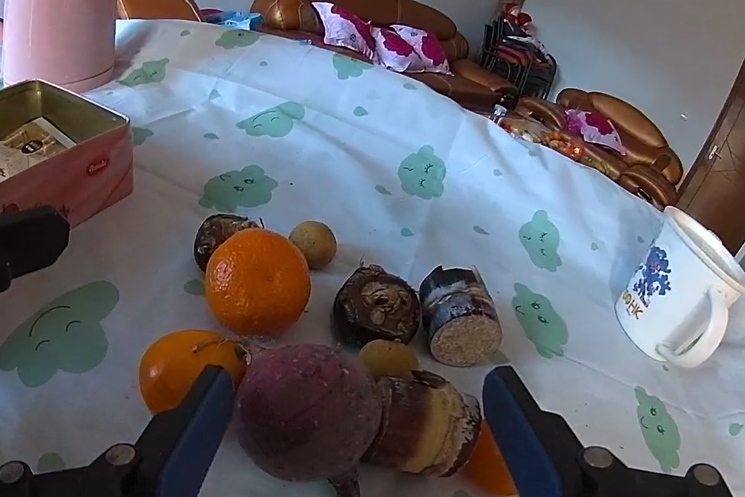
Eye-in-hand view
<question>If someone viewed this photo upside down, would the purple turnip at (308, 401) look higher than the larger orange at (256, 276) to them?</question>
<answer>yes</answer>
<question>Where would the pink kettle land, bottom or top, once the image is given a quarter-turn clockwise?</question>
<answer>top</answer>
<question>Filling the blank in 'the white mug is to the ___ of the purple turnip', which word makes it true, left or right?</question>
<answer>right</answer>
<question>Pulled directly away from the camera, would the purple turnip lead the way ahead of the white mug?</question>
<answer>no</answer>
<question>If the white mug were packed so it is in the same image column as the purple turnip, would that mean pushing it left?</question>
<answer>yes</answer>
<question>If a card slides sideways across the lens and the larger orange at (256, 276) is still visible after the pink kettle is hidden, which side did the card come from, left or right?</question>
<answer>left</answer>
